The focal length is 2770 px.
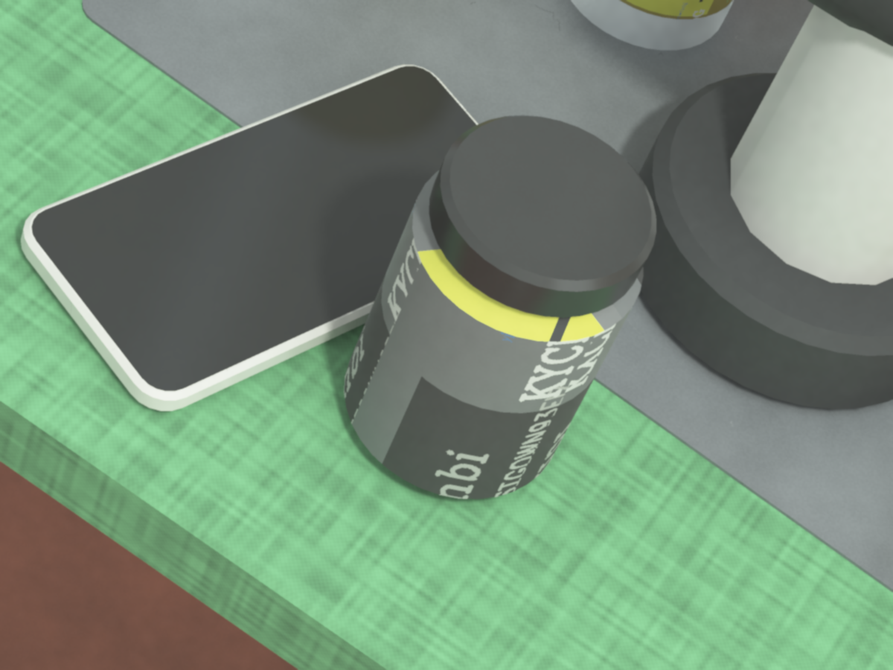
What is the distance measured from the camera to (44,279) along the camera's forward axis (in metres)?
0.776

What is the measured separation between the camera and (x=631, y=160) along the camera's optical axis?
0.870 meters

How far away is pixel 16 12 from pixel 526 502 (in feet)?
0.717

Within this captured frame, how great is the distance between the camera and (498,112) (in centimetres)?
86.7

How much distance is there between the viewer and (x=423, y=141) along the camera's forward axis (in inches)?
33.03

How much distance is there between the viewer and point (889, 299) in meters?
0.815

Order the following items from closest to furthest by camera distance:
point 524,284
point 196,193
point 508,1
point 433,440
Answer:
point 524,284 < point 433,440 < point 196,193 < point 508,1

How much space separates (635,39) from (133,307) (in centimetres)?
21.6

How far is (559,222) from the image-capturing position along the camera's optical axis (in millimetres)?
709

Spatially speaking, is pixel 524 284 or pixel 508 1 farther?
pixel 508 1

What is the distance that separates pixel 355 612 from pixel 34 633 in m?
0.920

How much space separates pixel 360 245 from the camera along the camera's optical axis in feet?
2.648

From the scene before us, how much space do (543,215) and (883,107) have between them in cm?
11.2

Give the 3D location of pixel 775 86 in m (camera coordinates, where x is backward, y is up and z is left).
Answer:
(-0.802, 0.072, -0.095)

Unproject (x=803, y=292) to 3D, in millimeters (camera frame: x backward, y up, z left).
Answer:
(-807, 12, -104)

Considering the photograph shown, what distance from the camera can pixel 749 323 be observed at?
80.2 cm

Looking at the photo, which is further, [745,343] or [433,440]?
[745,343]
